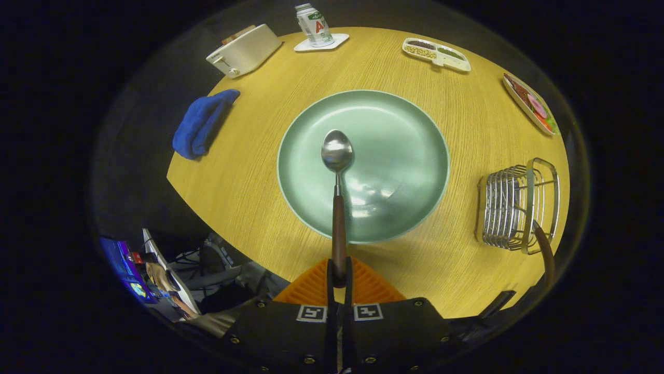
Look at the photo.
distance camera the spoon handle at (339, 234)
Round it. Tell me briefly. It's roughly 0.15 m from the lens.
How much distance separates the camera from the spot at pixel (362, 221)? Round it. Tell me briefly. It's 0.19 m away.
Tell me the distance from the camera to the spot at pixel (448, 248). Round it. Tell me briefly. Around 0.17 m.
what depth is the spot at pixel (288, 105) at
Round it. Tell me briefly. Around 0.25 m.
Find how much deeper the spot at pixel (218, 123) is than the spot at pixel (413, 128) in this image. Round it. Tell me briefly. by 0.09 m
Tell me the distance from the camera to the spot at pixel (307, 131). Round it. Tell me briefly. Roughly 0.22 m from the viewpoint.
